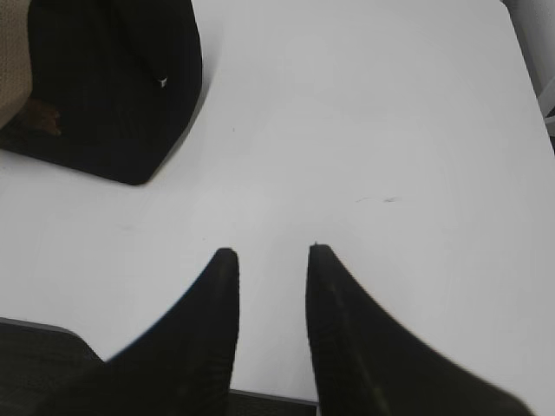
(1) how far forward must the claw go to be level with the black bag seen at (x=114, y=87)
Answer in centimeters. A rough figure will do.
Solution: 24
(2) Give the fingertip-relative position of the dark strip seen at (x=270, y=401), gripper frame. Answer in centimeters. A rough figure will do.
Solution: 0 to the left, 20 down, 12 forward
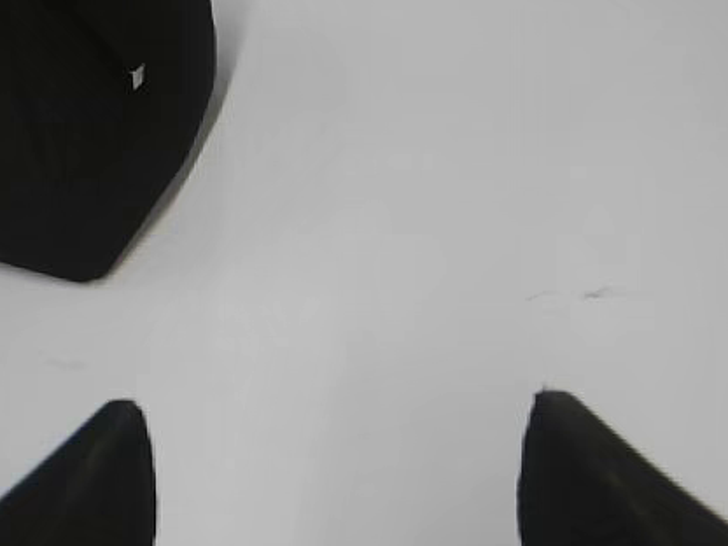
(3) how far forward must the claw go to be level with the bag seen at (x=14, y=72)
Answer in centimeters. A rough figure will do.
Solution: 24
